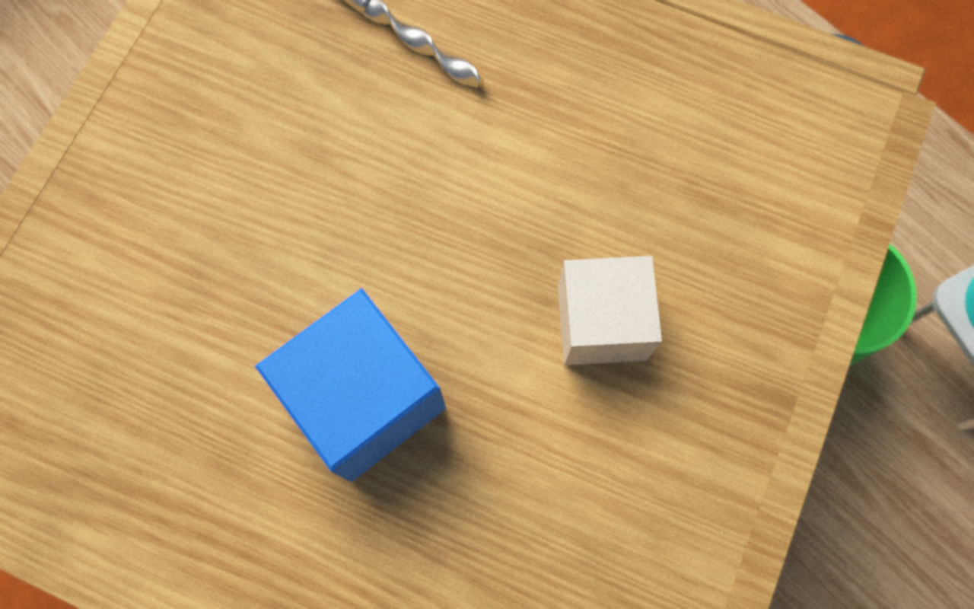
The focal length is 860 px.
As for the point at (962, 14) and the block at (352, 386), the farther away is the point at (962, 14).
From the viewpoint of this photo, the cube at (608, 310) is 29.2cm away.
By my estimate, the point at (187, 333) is 32.2cm from the camera.
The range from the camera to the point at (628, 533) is 30.1cm.
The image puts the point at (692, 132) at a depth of 34.4cm.
